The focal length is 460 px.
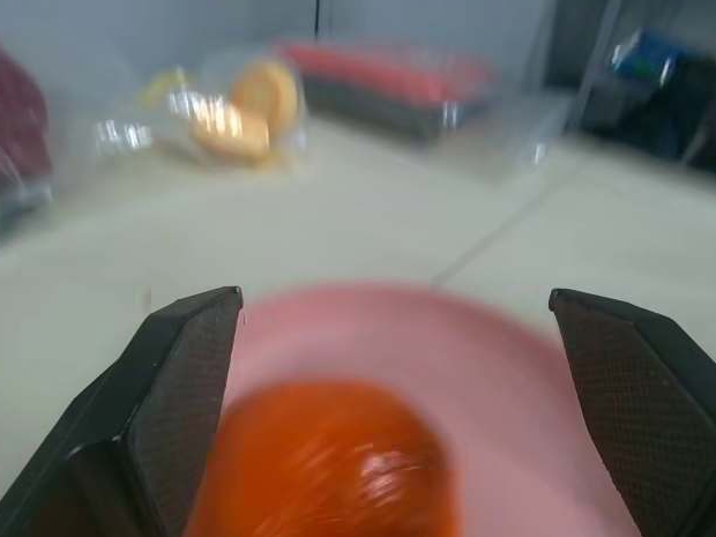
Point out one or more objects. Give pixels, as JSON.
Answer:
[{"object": "fruit", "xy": [332, 463]}]

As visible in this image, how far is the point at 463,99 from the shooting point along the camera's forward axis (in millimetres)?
479

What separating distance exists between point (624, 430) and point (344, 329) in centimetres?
15.4

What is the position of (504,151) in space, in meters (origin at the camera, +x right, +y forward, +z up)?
(0.136, 0.428, 0.109)

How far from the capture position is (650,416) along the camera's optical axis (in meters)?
0.07

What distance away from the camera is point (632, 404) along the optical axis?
0.07 meters

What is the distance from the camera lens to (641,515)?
6.9 cm

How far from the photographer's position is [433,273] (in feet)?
0.96

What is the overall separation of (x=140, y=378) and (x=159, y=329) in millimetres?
12

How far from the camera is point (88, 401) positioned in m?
0.06

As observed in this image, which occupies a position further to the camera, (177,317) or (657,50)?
(657,50)

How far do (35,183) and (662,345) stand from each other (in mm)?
322

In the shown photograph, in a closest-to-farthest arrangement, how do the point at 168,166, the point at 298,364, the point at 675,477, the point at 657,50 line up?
the point at 675,477, the point at 298,364, the point at 168,166, the point at 657,50

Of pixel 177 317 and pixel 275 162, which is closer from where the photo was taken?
pixel 177 317

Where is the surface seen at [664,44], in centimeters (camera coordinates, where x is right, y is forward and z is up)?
(64.7, 95.9, 47.4)

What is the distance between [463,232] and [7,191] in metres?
0.29

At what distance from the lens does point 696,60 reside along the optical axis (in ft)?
3.00

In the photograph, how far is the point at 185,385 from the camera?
6.9cm
